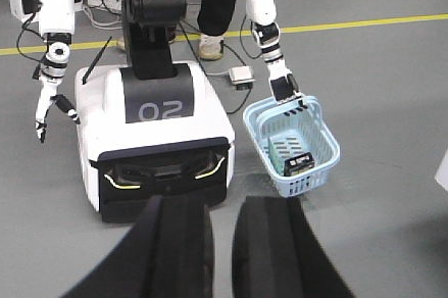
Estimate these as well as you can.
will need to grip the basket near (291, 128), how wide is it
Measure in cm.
approx. 22.7 centimeters
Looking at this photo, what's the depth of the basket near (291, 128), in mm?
approx. 1676 millimeters
